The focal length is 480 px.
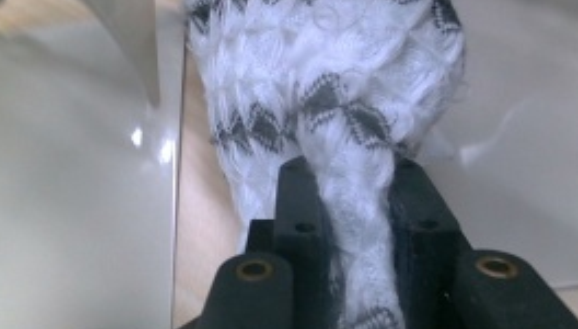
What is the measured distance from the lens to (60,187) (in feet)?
0.52

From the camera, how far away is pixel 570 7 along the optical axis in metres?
0.17

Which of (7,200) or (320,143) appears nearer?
(320,143)

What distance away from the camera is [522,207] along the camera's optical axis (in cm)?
13.7

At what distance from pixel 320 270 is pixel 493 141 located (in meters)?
0.09

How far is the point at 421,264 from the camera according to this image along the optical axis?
2.97 inches

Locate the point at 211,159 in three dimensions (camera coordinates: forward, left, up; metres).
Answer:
(0.156, 0.025, 0.002)

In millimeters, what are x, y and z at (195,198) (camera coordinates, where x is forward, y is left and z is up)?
(150, 29, -11)

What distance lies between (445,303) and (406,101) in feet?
0.13

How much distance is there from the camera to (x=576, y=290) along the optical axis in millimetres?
124

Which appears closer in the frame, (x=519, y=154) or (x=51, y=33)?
(x=519, y=154)

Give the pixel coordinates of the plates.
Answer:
(16, 191)

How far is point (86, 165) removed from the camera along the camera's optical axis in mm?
160

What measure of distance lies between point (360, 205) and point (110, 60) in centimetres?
13.3

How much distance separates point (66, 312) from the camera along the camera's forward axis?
0.450ft

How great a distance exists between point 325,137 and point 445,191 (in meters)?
0.06

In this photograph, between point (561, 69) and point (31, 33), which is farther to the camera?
point (31, 33)

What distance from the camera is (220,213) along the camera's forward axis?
0.15 meters
